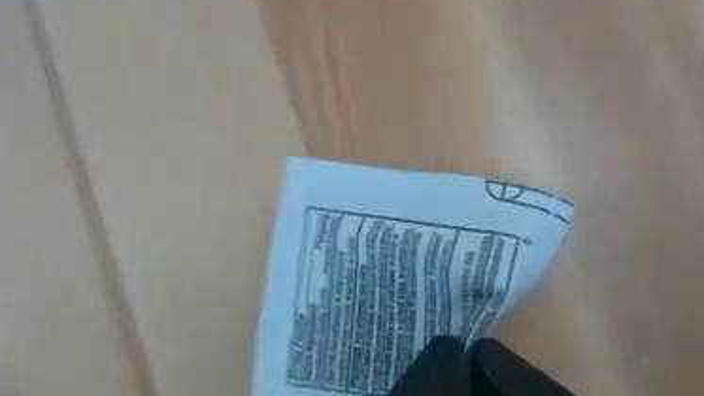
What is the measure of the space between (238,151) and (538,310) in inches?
2.71

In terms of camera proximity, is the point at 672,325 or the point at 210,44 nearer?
the point at 672,325

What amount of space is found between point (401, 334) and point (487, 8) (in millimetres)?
69

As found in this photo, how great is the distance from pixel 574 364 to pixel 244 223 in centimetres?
7.2

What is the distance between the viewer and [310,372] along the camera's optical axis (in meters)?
0.12

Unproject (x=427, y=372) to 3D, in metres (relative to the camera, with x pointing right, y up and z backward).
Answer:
(0.011, -0.025, -0.087)

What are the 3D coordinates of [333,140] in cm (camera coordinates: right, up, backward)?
(-0.3, 1.1, -12.7)

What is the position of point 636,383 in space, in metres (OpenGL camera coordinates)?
(0.056, -0.036, -0.112)

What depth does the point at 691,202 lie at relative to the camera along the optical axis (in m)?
0.12

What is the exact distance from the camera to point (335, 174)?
0.13 metres

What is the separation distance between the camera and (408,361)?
11.7 centimetres

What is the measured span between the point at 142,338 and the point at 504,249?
7.5 cm

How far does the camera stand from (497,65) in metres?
0.12

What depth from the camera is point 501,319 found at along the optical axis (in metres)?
0.12

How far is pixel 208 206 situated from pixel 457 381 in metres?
0.07

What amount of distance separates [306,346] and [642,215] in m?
0.07

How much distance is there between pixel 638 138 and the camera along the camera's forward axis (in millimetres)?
119

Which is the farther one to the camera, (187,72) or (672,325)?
(187,72)

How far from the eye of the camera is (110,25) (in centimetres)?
13.7

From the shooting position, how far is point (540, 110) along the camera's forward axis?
0.12m
